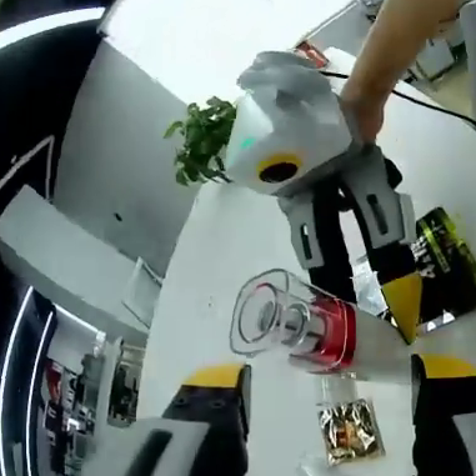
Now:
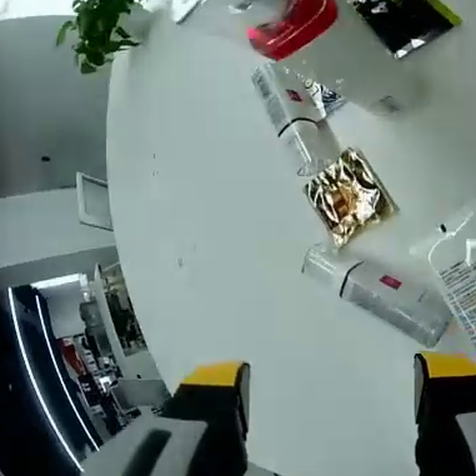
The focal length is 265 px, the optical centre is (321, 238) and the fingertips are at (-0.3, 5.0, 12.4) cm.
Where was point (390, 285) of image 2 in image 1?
out of view
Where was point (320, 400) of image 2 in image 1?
out of view
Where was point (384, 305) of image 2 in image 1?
out of view
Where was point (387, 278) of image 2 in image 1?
out of view
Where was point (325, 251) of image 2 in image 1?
[317, 464]
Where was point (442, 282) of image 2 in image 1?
out of view
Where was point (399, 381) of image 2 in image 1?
out of view
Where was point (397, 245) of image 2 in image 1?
out of view
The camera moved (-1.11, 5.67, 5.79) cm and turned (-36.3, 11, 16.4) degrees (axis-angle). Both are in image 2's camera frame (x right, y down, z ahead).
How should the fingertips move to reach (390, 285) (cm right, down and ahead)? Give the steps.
Match in image 1: out of view, so can't triangulate
Estimated depth ~ 18.5 cm
Right of the camera ~ 5.0 cm
Down from the camera ~ 3.4 cm
From the fingertips = (right, down, depth) - fingertips = (5.0, 3.4, 18.5) - (-0.3, 5.0, 12.4) = (5.3, -1.6, 6.1) cm
Is that point where the fingertips would close? no
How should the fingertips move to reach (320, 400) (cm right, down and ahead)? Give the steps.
Match in image 1: out of view, so can't triangulate
Estimated depth ~ 27.4 cm
Right of the camera ~ -0.2 cm
Down from the camera ~ 19.3 cm
From the fingertips = (right, down, depth) - fingertips = (-0.2, 19.3, 27.4) - (-0.3, 5.0, 12.4) = (0.1, 14.3, 15.0) cm
Is that point where the fingertips would close? no
